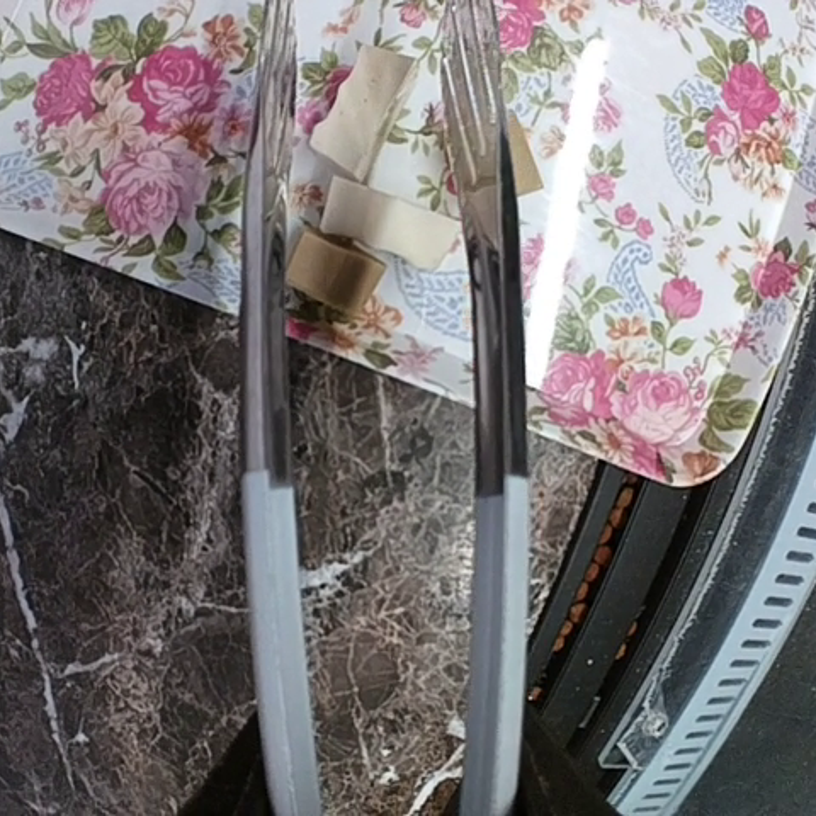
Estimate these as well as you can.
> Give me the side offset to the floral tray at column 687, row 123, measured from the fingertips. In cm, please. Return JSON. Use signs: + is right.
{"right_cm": 9.6}
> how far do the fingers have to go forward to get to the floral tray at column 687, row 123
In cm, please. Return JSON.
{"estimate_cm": 11.6}
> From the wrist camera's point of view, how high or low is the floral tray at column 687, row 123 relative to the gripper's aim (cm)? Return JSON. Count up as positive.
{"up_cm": 10.9}
